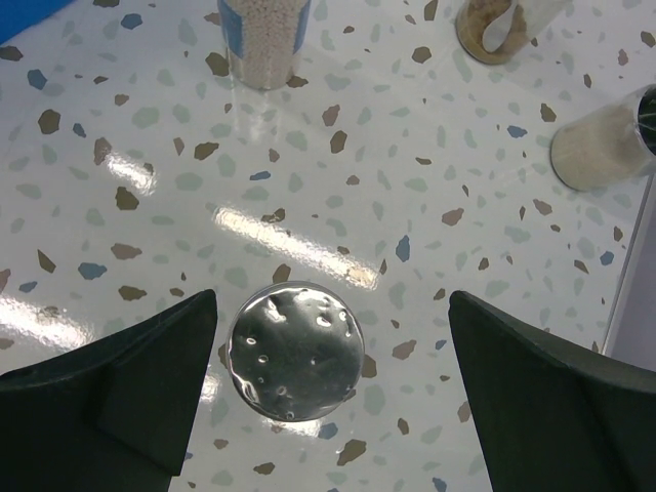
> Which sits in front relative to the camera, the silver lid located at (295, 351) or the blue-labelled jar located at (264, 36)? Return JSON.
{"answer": "silver lid"}
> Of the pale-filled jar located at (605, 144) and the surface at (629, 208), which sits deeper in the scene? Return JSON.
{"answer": "surface at (629, 208)"}
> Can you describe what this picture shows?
A dark two-fingered gripper is over a speckled terrazzo-style surface with a shiny silver disc and several clear containers on it.
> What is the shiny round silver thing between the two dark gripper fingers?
It looks like a round metal lid, seen from above.
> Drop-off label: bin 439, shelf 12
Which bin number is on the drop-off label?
Bin 439.
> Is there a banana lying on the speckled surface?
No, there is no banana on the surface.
